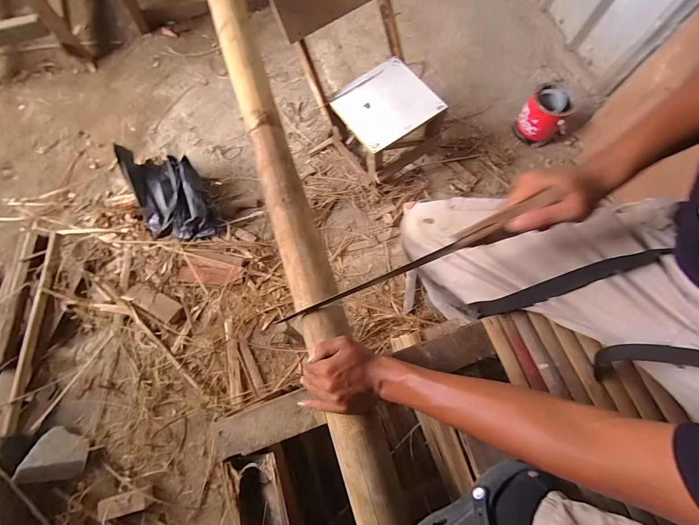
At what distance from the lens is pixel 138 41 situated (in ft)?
4.45

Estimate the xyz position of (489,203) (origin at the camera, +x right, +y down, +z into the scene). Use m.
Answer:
(0.235, -0.099, 0.537)

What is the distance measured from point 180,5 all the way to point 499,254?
1.77 meters

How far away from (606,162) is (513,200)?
0.10 meters

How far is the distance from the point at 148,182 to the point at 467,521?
1.19 m

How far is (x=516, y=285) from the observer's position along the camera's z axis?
469mm

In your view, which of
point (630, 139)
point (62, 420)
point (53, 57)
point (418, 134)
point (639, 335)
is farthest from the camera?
point (53, 57)

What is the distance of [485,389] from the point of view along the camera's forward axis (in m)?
0.35

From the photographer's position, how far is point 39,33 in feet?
3.98

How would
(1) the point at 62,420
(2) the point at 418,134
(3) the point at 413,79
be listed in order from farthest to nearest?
(2) the point at 418,134, (3) the point at 413,79, (1) the point at 62,420

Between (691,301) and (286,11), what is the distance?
97.5 centimetres

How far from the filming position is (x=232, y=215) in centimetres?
109.7

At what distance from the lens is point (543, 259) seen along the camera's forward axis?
1.501 ft

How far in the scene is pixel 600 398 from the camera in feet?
1.56

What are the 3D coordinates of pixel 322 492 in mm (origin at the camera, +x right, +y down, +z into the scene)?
(-63, 543, 752)

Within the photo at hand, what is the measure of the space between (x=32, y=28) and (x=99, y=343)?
1.23 metres

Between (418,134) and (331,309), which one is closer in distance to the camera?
(331,309)

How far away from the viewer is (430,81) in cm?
131.9

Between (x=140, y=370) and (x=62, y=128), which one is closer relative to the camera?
(x=140, y=370)

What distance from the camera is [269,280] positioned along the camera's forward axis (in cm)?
101.8

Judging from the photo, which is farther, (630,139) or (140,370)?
(140,370)

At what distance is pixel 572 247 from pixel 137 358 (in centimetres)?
109.1

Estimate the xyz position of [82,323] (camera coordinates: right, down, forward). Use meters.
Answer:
(-0.824, 0.188, 0.984)
